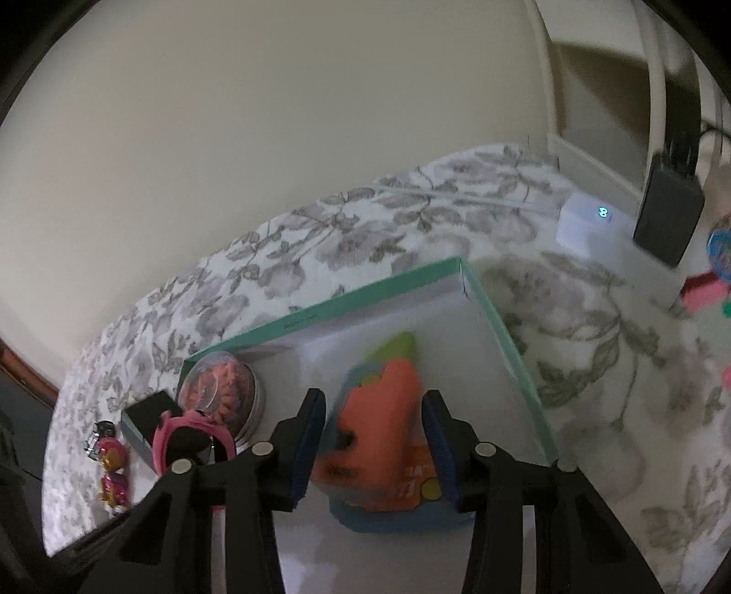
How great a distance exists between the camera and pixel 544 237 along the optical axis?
0.619ft

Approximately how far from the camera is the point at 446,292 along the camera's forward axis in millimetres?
181

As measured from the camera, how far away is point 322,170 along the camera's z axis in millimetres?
326

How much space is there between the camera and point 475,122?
0.29 metres

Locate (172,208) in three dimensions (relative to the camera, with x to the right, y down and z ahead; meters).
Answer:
(-0.303, -0.173, 0.324)

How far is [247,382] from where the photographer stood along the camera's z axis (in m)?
0.17

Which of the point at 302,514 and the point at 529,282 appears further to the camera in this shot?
the point at 529,282

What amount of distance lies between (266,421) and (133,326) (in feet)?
1.29

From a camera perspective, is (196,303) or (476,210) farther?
(196,303)

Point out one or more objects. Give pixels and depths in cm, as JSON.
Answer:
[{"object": "white box", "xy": [590, 224], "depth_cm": 14.8}]

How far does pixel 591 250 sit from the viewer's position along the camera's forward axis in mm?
157

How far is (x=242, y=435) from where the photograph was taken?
0.16 m

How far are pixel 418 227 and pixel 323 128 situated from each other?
19.2 cm

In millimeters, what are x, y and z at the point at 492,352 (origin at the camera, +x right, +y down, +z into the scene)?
(70, 18, 151)

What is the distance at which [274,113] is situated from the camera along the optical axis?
0.859 ft

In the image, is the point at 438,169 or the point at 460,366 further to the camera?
the point at 438,169

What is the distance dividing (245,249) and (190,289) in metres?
0.10

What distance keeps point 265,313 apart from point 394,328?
0.409ft
